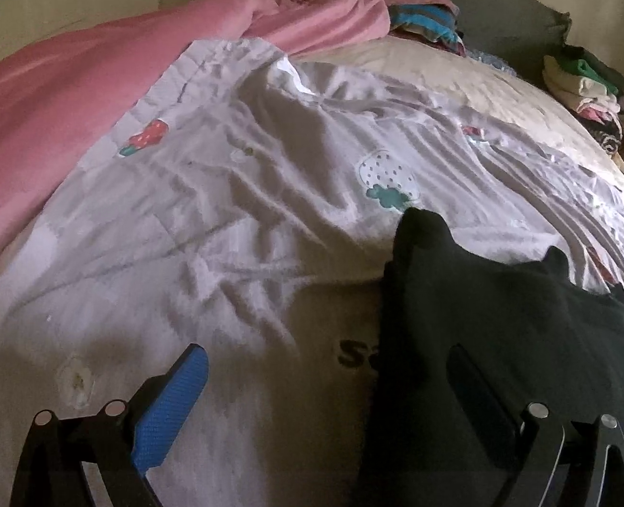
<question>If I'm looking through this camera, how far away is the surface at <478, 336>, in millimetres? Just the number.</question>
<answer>143</answer>
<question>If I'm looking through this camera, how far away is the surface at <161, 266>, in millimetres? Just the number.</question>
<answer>177</answer>
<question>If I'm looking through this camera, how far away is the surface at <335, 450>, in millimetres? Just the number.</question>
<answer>122</answer>
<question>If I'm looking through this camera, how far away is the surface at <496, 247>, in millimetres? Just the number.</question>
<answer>214</answer>
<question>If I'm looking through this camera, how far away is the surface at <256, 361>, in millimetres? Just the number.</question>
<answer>146</answer>
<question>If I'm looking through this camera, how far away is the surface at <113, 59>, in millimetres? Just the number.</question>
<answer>254</answer>
